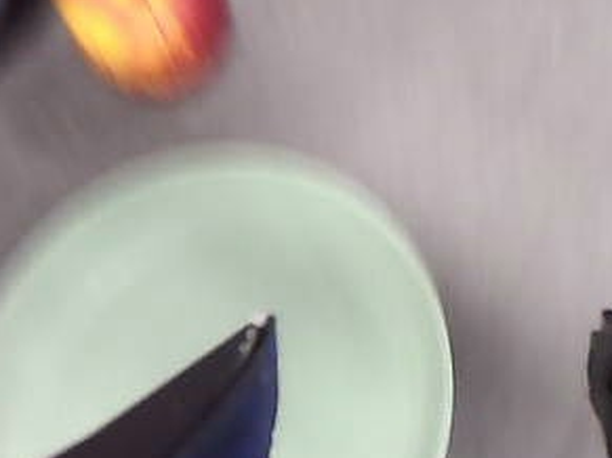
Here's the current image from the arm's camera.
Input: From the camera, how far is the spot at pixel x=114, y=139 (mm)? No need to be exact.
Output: 481 mm
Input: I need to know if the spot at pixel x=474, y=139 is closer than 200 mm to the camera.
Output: no
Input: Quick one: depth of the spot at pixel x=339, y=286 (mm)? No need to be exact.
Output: 424 mm
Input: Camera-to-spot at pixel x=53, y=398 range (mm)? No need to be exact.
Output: 434 mm
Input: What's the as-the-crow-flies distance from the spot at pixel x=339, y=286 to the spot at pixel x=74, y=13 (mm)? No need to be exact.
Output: 167 mm
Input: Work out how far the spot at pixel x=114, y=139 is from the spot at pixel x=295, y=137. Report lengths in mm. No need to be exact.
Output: 90 mm
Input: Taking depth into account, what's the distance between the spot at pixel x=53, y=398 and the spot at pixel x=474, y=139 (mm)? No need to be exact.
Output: 215 mm
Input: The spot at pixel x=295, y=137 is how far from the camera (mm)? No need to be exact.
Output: 459 mm
